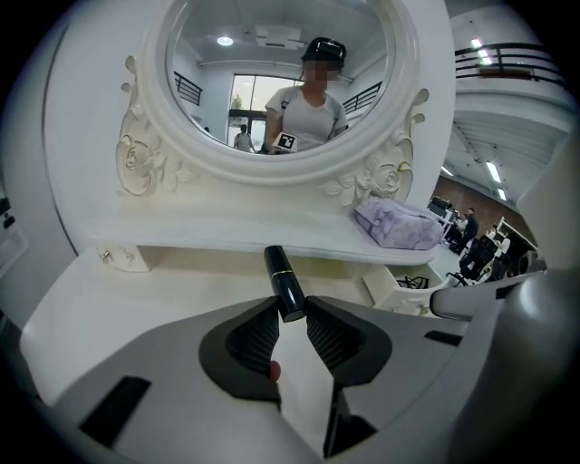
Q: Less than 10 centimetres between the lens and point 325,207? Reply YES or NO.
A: NO
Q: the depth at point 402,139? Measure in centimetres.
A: 18.6 centimetres
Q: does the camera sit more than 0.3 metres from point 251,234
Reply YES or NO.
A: NO
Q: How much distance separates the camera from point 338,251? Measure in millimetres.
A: 173 millimetres
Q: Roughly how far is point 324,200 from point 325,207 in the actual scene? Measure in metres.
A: 0.015 metres
